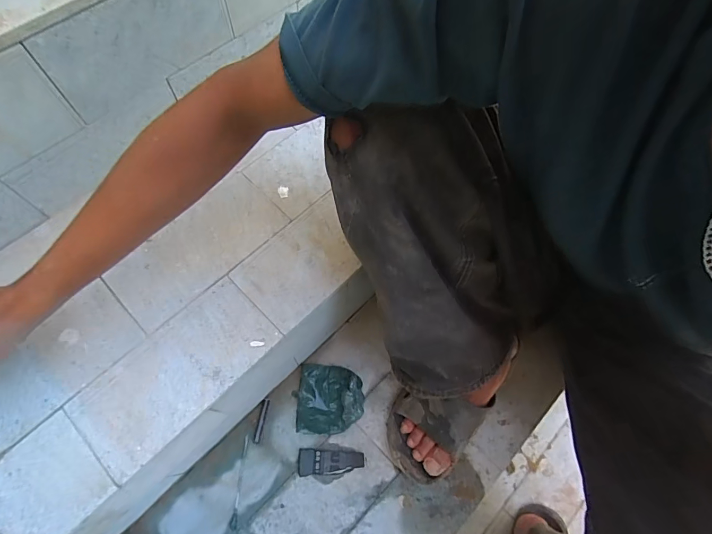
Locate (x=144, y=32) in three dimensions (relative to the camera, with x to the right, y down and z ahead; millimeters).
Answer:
(-216, -238, 414)

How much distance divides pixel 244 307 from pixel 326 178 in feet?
0.630

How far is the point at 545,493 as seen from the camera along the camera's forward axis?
29.27 inches

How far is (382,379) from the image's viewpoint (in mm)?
604

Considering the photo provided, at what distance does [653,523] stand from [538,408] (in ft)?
0.759

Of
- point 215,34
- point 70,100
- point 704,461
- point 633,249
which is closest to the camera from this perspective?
point 633,249

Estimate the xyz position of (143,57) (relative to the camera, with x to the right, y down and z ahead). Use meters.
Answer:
(-0.227, -0.223, 0.434)

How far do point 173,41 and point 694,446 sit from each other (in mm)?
660

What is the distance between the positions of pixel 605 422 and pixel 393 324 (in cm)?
24.7

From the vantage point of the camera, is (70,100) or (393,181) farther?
(70,100)

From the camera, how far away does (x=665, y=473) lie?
1.231ft

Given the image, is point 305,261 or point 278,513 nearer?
point 305,261

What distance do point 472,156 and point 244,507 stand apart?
51.5 cm

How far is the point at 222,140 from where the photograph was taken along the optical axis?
0.335 meters

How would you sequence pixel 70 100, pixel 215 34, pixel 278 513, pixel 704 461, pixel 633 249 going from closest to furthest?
pixel 633 249 → pixel 704 461 → pixel 70 100 → pixel 215 34 → pixel 278 513

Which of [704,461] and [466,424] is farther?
[466,424]

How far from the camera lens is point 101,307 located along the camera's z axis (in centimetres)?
44.1

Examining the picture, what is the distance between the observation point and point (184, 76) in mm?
483

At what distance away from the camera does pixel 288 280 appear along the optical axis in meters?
0.462

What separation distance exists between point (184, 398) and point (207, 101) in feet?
0.919

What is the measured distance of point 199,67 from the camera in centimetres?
48.9

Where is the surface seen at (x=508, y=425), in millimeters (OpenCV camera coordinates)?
(216, 225, 578)

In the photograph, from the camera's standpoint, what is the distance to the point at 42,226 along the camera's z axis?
0.477m
